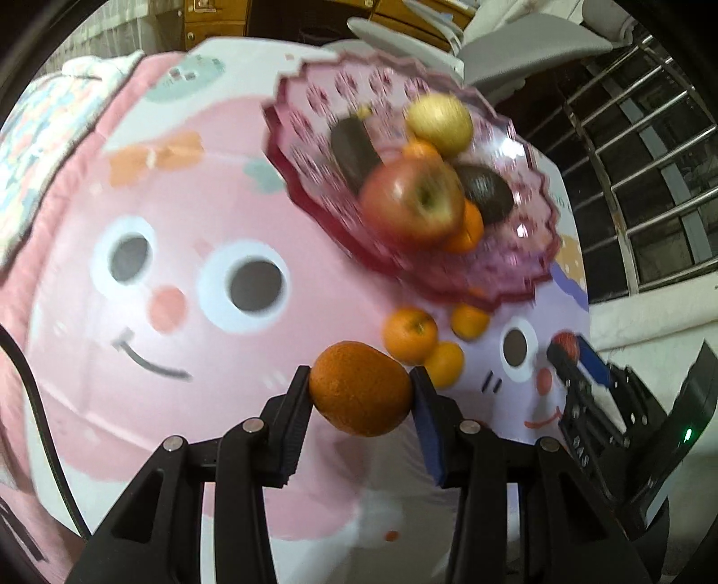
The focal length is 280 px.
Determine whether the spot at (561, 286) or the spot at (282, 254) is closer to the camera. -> the spot at (282, 254)
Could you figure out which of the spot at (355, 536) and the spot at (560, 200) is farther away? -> the spot at (560, 200)
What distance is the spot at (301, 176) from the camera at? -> roughly 14.5 cm
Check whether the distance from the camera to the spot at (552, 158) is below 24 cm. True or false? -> false
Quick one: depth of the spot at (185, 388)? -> roughly 15.7 cm
